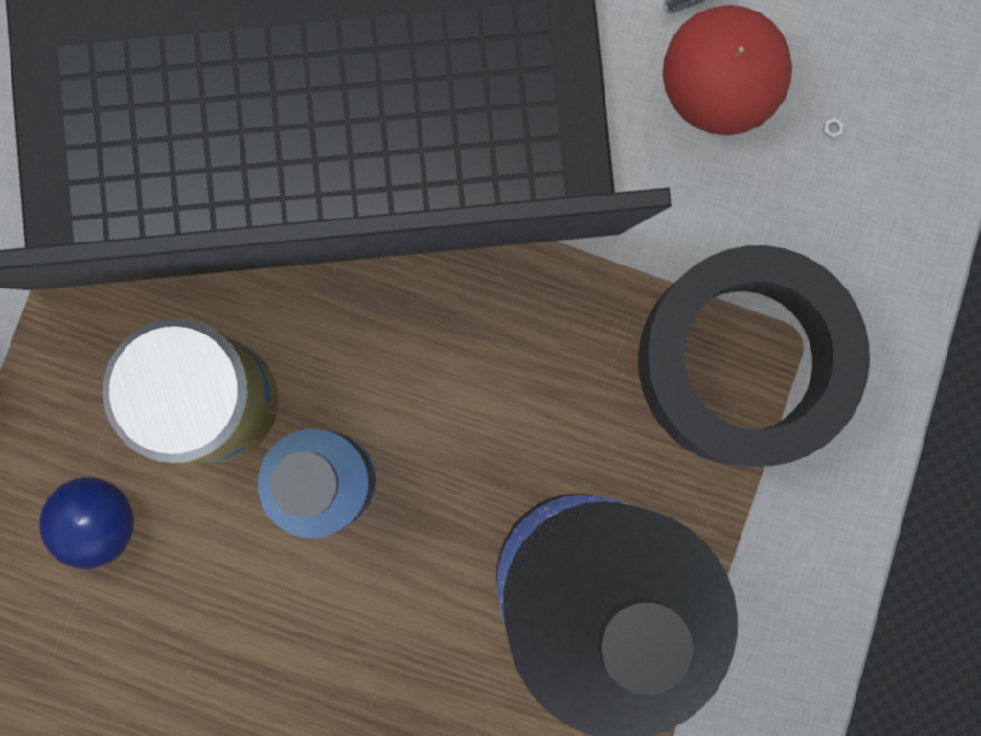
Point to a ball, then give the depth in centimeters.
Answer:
[86, 523], 75.0 centimeters

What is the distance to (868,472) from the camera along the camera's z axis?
0.807 m

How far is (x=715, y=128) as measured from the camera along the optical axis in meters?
0.780

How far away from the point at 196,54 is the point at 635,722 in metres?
0.445

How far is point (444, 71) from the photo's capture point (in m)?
0.802

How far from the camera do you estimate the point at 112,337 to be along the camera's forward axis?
80.4 cm

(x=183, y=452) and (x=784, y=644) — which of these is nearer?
(x=183, y=452)

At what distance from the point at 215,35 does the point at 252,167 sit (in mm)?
74

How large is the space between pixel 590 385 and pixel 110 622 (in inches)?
11.25

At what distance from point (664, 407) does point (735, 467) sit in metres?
0.072

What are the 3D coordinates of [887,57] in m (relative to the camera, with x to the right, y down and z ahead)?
(0.219, -0.171, 0.821)

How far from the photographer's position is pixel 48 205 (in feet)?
2.610

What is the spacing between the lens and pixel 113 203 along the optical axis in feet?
2.608

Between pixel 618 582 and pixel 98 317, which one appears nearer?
pixel 618 582

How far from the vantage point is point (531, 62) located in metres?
0.803

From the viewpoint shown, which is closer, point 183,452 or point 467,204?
point 183,452

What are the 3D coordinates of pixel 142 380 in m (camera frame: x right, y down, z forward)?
(-0.159, 0.006, 0.681)

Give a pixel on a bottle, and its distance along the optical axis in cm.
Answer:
(615, 614), 49.0 cm

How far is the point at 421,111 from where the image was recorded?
800 millimetres
